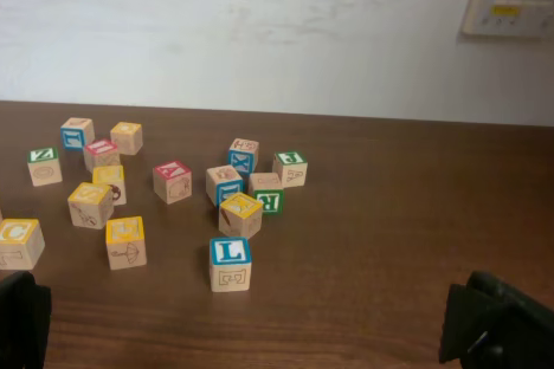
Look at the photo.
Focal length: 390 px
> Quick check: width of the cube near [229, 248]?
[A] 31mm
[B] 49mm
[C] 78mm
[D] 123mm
[A]
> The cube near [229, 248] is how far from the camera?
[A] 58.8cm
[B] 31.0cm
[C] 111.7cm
[B]
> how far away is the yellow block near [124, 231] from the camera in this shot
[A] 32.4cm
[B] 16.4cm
[A]
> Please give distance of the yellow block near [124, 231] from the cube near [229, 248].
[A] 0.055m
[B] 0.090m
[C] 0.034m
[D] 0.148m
[B]
